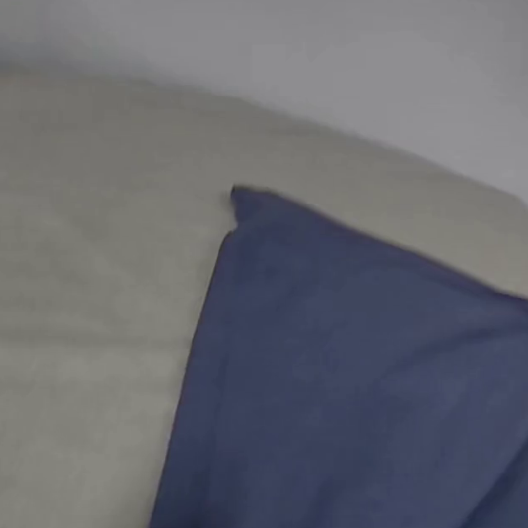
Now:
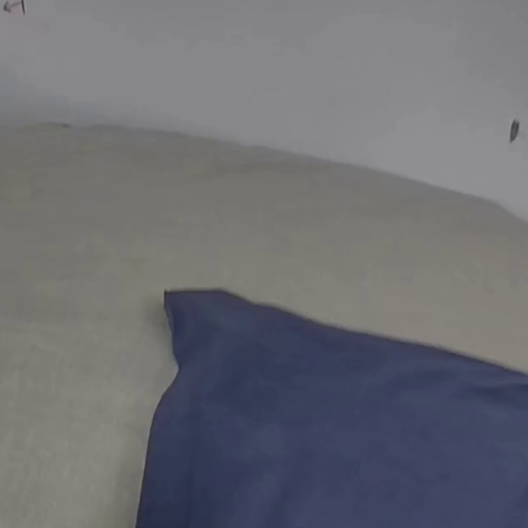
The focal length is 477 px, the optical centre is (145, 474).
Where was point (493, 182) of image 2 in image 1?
[516, 178]
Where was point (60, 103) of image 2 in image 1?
[143, 62]
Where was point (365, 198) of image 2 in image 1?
[392, 168]
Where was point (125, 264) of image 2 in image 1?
[202, 172]
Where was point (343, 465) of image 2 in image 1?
[336, 282]
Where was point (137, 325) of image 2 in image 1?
[210, 203]
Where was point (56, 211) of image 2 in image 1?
[150, 136]
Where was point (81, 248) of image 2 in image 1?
[171, 159]
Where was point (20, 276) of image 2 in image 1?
[129, 168]
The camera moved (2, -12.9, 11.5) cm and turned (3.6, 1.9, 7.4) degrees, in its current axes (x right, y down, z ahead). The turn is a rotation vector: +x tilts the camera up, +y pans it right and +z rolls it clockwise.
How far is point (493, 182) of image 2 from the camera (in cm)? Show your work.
Match in image 1: (516, 178)
Lens distortion: too large to triangulate
Estimated depth ≈ 66.5 cm
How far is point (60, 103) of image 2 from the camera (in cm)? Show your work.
Match in image 1: (143, 62)
Lens distortion: too large to triangulate
Estimated depth ≈ 74.6 cm
